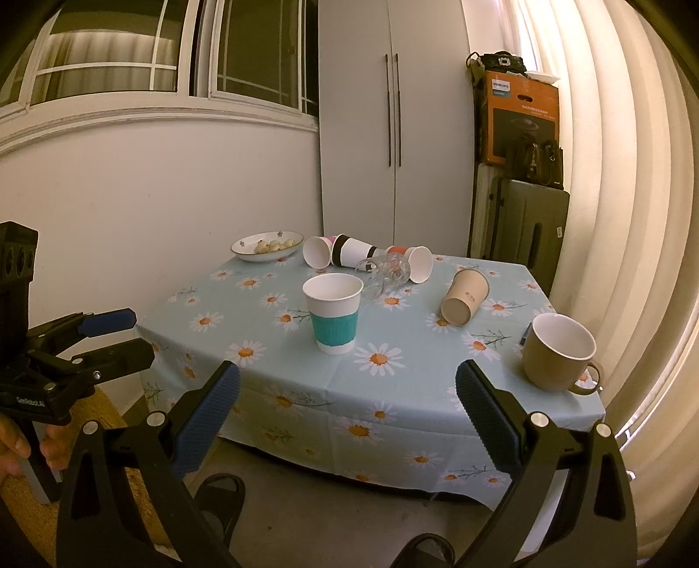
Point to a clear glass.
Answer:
[384, 270]

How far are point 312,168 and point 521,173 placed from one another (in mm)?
1267

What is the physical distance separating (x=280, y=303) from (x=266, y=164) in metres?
0.99

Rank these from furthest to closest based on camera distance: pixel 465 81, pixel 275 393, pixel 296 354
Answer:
pixel 465 81, pixel 296 354, pixel 275 393

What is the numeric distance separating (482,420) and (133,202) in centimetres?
88.1

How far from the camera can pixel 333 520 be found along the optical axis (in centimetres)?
42.9

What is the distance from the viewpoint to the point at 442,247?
1.68 m

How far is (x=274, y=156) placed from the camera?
1227mm

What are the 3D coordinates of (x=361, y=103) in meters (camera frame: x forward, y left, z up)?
(1.408, -0.096, 1.189)

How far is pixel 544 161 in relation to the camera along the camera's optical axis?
854 mm

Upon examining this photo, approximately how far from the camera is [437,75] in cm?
117.2

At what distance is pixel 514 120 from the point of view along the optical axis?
3.122ft

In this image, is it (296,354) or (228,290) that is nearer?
(296,354)

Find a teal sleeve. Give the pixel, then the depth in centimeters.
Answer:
(334, 317), 31.8 centimeters

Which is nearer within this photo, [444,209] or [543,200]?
[543,200]

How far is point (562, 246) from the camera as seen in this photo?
958 mm

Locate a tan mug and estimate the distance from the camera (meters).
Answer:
[557, 352], 0.219 meters

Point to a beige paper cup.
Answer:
[465, 297]

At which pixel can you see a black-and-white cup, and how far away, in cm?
(352, 250), 57.4 cm

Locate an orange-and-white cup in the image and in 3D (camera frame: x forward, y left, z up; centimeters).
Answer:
(415,261), at (51.4, -13.7, 5.6)

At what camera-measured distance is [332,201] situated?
177.8 cm

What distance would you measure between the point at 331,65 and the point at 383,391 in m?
1.92

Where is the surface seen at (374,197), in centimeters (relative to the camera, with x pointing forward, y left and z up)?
(167.6, -18.4, 60.9)
